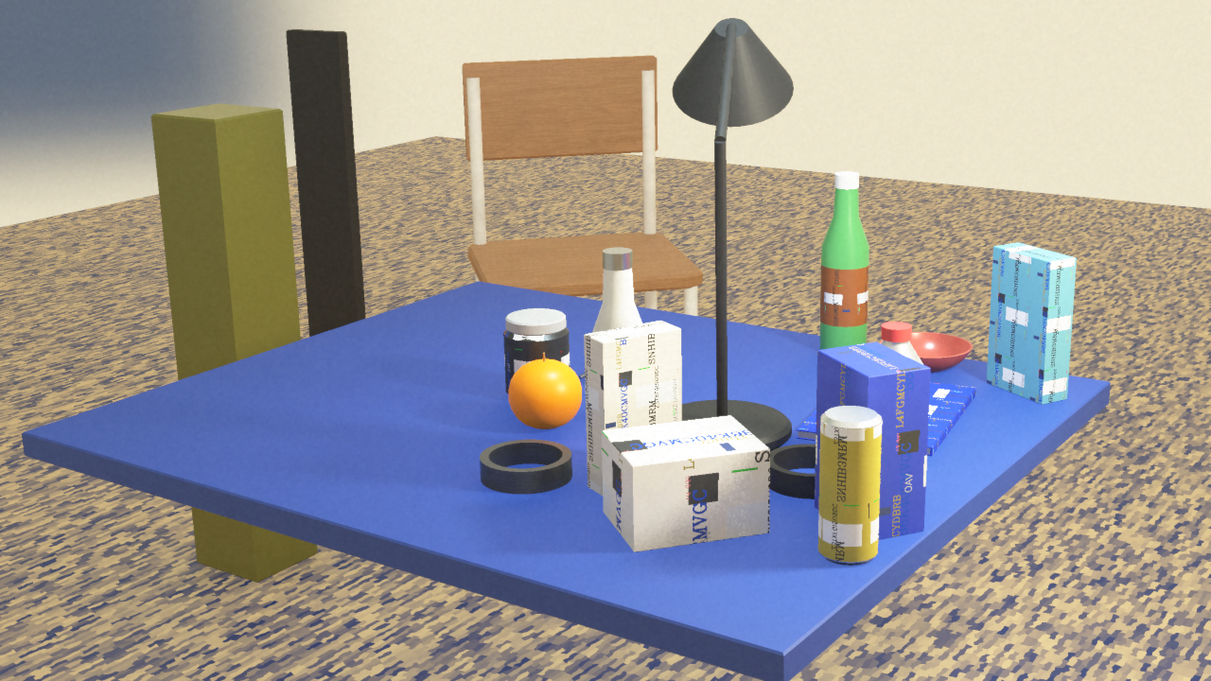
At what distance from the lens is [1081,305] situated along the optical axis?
14.811 ft

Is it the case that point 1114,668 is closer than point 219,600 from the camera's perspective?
Yes

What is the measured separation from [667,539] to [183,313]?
1.567m

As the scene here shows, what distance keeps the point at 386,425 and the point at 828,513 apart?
59.6 cm

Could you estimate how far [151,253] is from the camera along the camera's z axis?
5.432 meters

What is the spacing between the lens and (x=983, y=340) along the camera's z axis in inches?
164.63

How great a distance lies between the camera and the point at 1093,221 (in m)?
5.609

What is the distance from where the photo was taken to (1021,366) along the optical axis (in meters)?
1.791

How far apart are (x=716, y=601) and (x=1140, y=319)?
11.094 feet

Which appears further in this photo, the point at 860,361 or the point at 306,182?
the point at 306,182

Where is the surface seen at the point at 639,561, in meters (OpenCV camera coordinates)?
(0.030, 0.198, 1.380)

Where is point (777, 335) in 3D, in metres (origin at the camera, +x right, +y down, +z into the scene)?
(0.230, -0.007, 2.066)

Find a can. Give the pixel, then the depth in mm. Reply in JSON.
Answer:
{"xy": [850, 484], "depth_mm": 1337}

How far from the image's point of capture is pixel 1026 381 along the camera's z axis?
1.787 meters

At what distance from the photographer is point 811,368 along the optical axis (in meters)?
1.921

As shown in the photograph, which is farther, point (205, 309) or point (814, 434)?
point (205, 309)

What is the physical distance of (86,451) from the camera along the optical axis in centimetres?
168.8

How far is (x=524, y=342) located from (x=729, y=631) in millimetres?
621
